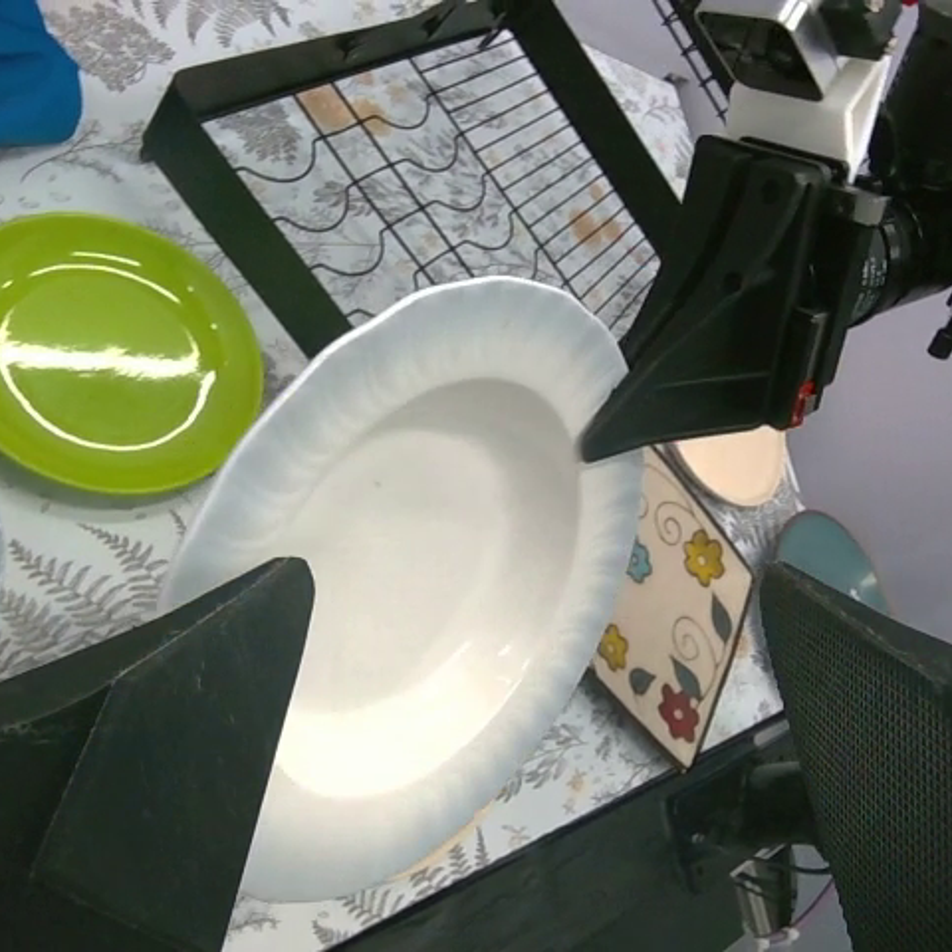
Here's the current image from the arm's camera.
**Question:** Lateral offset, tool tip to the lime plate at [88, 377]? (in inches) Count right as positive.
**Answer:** -8.8

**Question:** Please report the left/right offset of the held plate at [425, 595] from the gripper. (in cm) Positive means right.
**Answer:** -3.9

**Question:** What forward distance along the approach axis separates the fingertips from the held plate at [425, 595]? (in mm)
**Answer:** 66

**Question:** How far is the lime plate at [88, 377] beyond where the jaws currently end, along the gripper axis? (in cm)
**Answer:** 20.2

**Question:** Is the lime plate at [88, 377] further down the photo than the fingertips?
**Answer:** no

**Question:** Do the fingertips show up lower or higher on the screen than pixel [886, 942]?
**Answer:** higher

